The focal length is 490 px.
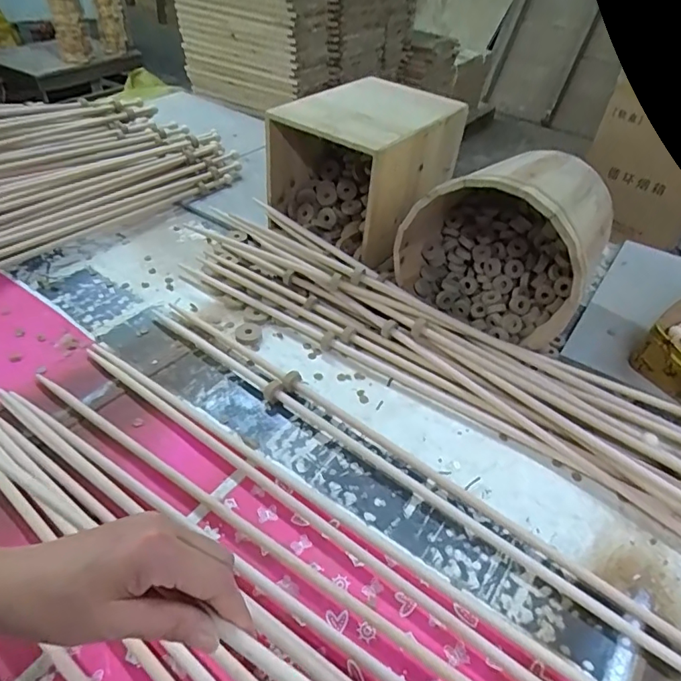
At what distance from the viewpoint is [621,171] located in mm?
1871

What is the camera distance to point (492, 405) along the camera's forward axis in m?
0.582

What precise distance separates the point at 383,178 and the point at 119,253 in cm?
44.4

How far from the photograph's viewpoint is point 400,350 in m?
0.625

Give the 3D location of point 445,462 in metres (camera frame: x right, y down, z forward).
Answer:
(0.113, 0.131, 0.528)

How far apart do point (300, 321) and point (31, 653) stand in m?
0.440

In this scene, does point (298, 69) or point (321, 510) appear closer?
point (321, 510)

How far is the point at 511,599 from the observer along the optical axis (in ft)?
1.400

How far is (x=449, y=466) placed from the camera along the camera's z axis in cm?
52.6

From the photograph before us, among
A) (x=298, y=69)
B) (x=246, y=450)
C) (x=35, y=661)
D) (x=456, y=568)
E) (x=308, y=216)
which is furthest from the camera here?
(x=298, y=69)

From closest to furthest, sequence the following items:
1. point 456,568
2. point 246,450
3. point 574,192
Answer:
1. point 456,568
2. point 246,450
3. point 574,192

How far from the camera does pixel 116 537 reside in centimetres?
28.7

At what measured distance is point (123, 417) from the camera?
0.546 m

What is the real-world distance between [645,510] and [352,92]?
70.2 cm

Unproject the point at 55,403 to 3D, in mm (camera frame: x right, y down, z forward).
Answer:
(-319, 70, 547)

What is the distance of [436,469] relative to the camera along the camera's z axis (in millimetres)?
522

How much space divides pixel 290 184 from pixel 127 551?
0.650 metres

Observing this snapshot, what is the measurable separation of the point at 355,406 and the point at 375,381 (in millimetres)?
51

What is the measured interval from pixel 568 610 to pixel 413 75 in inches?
64.10

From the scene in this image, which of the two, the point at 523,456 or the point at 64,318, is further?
the point at 64,318

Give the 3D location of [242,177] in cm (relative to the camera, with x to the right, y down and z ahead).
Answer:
(-19.5, -32.4, 97.3)

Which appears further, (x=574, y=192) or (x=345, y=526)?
(x=574, y=192)

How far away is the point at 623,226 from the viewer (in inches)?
77.76
